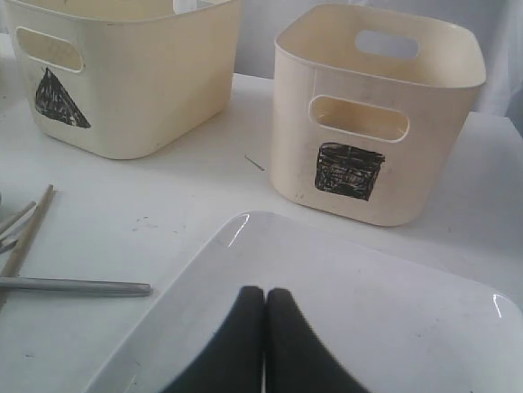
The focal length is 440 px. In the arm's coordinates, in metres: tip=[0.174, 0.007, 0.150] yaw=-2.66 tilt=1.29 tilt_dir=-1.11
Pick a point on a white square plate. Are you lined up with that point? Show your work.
White square plate: pixel (383, 316)
Where the gripper would land if lowered vertically: below the picture
Error right in the picture ≈ 0.102 m
Error up in the picture ≈ 0.136 m
Picture right, in the arm's axes = (cos(yaw), sin(yaw)) = (cos(-2.66), sin(-2.66)) = (-0.886, -0.463)
Picture up, in the arm's axes = (-sin(yaw), cos(yaw)) = (0.463, -0.886)
Move = error right × picture right + error up × picture up = 0.102 × (-0.886, -0.463) + 0.136 × (0.463, -0.886) = (-0.027, -0.168) m
Target = tip + move = (0.174, 0.007) + (-0.027, -0.168) = (0.147, -0.161) m
Distance to move = √((-0.027)² + (-0.168)²) = 0.170 m
Lined up (within 0.02 m)? 0.170 ≥ 0.02, so no
